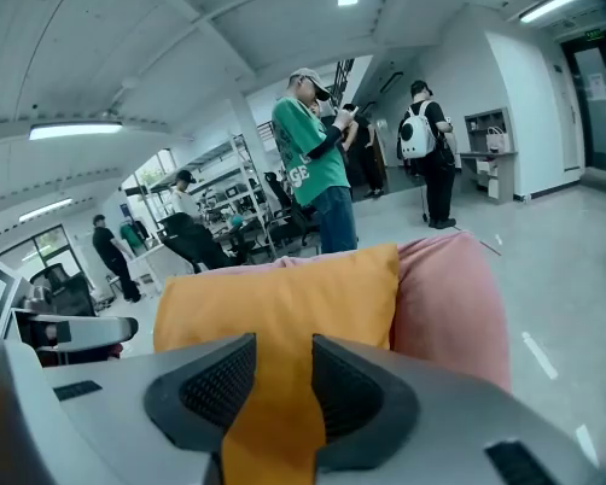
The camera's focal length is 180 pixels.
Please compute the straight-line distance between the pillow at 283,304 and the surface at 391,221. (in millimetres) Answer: 2793 millimetres
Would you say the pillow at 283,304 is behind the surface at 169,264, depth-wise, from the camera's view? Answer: no
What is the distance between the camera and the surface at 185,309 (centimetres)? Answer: 23.7 centimetres
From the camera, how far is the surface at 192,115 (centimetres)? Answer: 247.2 centimetres
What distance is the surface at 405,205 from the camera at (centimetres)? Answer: 295.4 centimetres
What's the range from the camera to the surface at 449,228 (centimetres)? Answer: 191.1 centimetres
